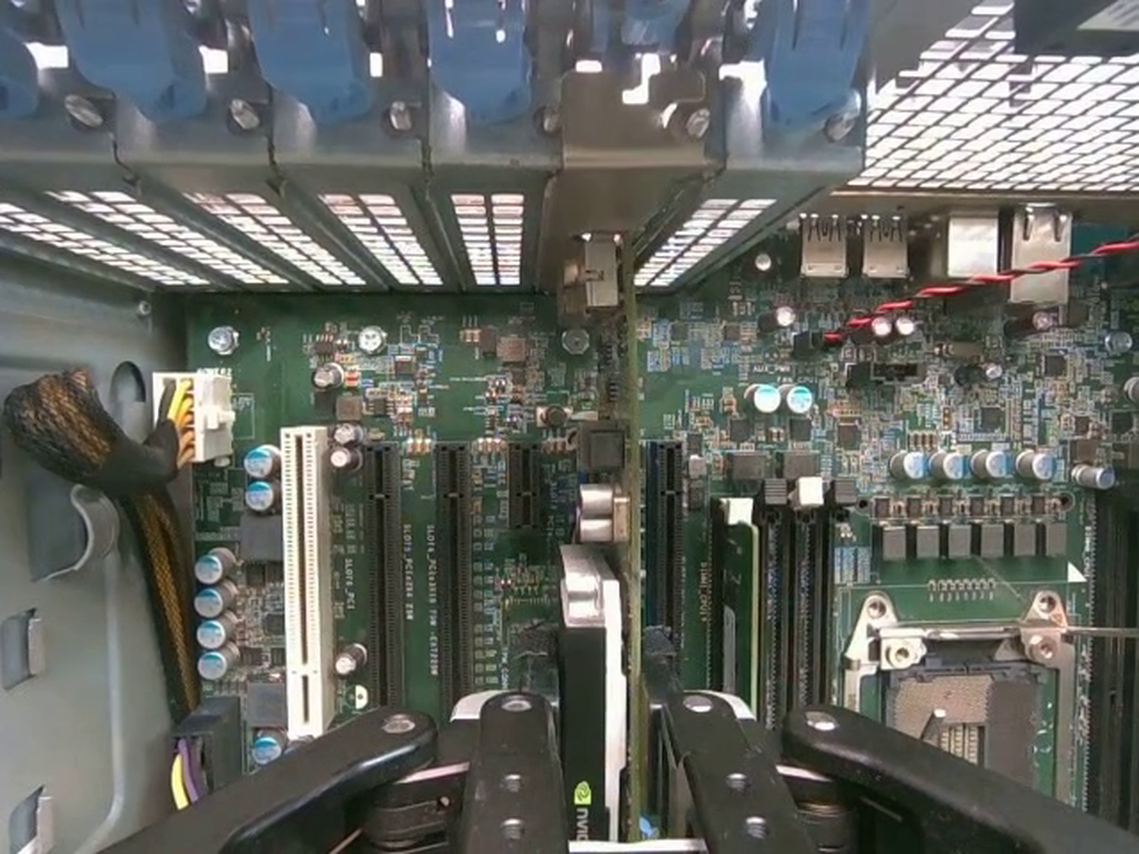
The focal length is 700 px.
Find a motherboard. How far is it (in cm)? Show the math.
Location: (867, 502)
Opposite edges: (194, 486), (1094, 525)
Size in the image = √((1094 − 194)² + (525 − 486)²) = 901 px
Physical size ≈ 27.6 cm
Distance = focal length × physical size ÷ size in the image = 700 × 27.6 ÷ 901 = 21.4 cm
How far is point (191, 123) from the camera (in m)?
0.09
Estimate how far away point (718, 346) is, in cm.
20.9
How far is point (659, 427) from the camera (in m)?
0.21
